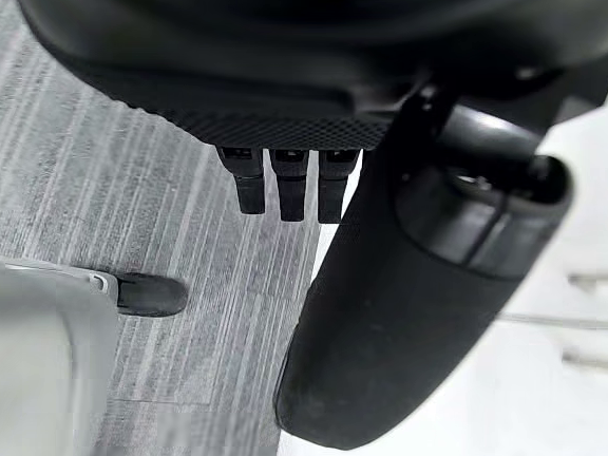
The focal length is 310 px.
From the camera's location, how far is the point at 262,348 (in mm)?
616

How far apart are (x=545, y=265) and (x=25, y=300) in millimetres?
359

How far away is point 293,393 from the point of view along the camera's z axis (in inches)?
2.73

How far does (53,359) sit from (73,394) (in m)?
0.020

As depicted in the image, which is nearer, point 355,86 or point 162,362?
point 355,86

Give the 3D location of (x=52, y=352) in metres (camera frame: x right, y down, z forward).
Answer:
(-0.106, 0.052, 0.132)

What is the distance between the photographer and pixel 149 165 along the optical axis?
569 millimetres

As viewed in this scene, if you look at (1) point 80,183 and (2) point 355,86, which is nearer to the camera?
(2) point 355,86

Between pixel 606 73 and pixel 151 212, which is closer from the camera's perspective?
pixel 606 73

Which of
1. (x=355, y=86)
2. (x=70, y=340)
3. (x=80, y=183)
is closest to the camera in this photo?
(x=355, y=86)

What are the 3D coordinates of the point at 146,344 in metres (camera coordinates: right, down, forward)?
(-0.268, 0.199, 0.534)

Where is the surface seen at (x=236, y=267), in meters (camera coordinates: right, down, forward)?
(-0.130, 0.077, 0.615)

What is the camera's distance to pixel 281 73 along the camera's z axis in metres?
0.050

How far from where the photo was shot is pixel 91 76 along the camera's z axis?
5.4 cm

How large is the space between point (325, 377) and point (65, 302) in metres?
0.147

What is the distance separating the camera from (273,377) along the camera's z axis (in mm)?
618

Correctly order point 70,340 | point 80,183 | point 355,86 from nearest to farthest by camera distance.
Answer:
point 355,86 < point 70,340 < point 80,183

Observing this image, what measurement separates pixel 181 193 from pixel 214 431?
437 millimetres

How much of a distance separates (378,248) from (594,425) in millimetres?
295

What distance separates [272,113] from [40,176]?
599mm

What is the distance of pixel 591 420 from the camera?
0.220 meters

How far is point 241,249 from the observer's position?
62.3cm

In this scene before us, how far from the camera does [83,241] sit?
20.21 inches
